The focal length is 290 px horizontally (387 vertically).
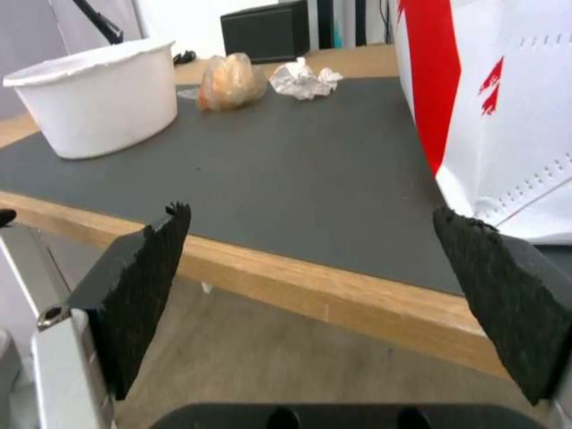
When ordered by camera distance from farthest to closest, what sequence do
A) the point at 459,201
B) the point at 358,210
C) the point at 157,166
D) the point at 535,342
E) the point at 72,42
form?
the point at 72,42 > the point at 157,166 > the point at 358,210 > the point at 459,201 > the point at 535,342

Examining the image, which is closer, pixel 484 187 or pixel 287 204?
pixel 484 187

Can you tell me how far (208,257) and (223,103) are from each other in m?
0.297

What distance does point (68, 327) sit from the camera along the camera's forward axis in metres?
0.064

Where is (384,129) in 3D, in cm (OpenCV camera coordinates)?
(11.4, -7.4, 34.1)

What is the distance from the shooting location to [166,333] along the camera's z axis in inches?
48.85

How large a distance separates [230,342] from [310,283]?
1076 millimetres

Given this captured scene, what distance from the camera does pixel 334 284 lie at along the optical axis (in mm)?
194

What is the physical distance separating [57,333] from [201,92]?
1.521 ft

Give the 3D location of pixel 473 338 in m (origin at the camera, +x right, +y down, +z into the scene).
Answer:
(0.108, 0.054, 0.166)

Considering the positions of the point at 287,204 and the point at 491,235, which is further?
the point at 287,204

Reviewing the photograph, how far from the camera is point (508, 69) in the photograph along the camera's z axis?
0.158m

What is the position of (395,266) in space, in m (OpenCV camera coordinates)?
(0.073, 0.026, 0.195)

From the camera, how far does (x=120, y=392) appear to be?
0.075 m

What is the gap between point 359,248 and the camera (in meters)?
0.211

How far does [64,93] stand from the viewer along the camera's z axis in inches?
14.13

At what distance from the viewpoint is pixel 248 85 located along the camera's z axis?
1.544ft

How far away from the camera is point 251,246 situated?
0.224 m

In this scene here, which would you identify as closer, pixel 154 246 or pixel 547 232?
pixel 154 246

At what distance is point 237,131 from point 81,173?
20.1 cm

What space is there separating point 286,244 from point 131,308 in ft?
0.488

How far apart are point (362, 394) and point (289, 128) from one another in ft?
2.860

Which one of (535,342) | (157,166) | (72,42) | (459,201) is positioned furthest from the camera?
(72,42)
